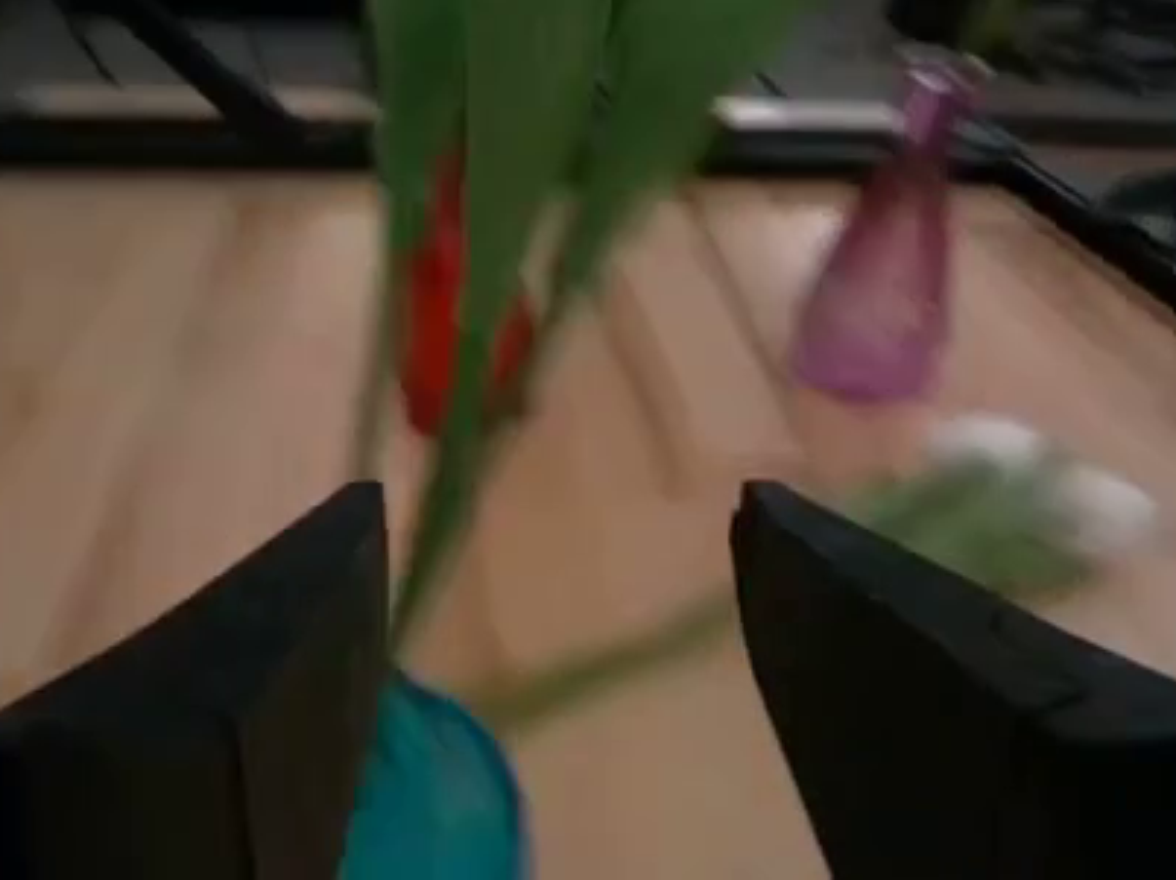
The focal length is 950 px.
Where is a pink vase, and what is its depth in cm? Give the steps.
Location: (876, 311)
Edge pixels: (852, 400), (950, 60)
Size in pixels = √((950 − 852)² + (400 − 60)²) = 354 px
Actual size ≈ 14.7 cm
Distance from the camera = focal length × actual size ÷ size in pixels = 950 × 14.7 ÷ 354 = 39.4 cm
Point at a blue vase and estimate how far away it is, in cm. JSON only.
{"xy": [434, 825], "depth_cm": 17.2}
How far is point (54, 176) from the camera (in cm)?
61.4
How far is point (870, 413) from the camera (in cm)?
41.5
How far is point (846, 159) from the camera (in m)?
0.660
